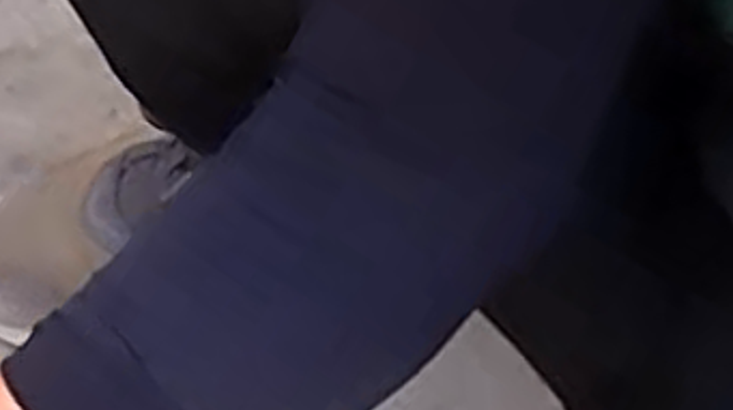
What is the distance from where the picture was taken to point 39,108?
0.71 m

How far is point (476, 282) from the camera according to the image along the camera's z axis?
382 mm

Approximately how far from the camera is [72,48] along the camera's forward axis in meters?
0.73

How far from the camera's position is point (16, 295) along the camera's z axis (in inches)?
24.78

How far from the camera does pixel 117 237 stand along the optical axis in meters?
0.62

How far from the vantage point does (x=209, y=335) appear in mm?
360

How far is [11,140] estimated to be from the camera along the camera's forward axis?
27.74 inches

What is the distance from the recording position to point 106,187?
0.64 metres

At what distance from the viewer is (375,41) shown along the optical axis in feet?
1.12
